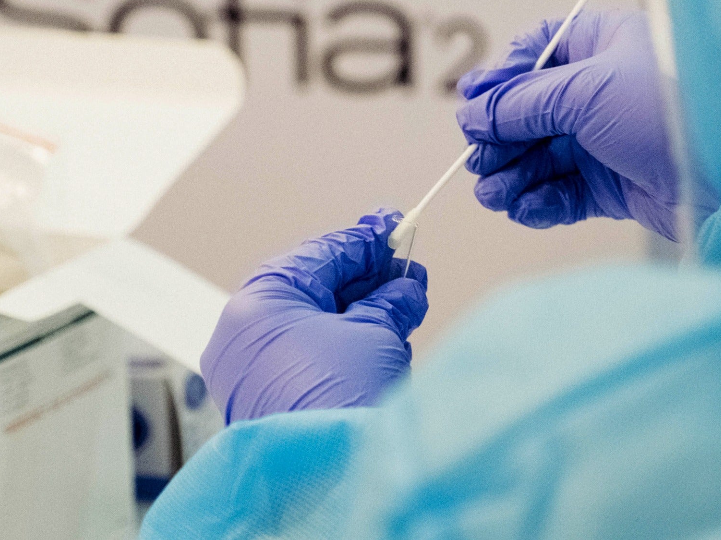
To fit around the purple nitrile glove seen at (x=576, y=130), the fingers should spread 10.2cm.
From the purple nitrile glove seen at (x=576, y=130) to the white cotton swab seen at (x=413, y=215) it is 6.7cm.
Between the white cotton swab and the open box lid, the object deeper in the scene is the open box lid.
